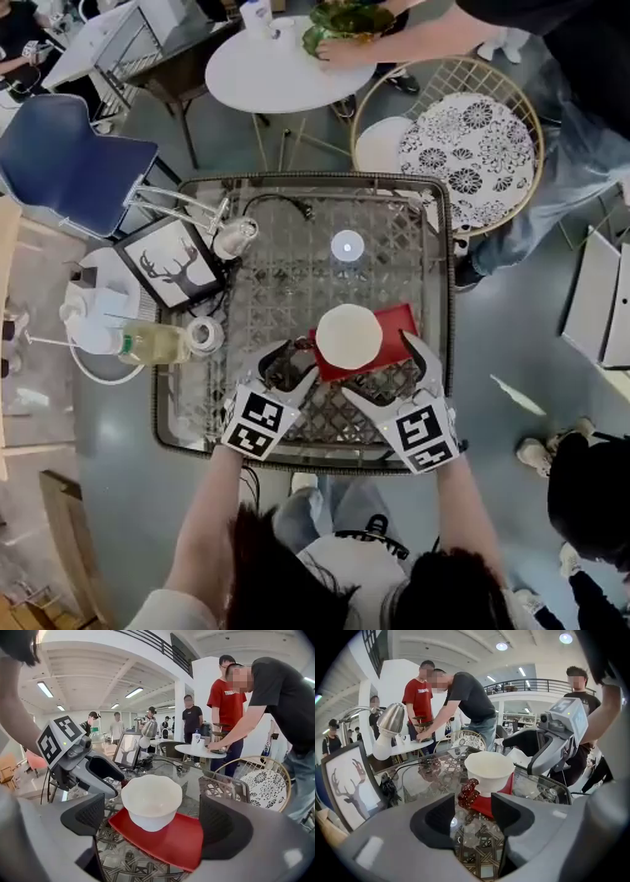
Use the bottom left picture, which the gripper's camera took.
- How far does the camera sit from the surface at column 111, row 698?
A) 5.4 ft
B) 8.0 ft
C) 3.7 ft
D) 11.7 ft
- D
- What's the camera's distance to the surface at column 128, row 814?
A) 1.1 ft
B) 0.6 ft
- B
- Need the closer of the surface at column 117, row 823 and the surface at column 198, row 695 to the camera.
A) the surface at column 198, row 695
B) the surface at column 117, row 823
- B
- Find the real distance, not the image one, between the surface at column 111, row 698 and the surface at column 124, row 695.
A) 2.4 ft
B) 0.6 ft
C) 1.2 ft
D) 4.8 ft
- A
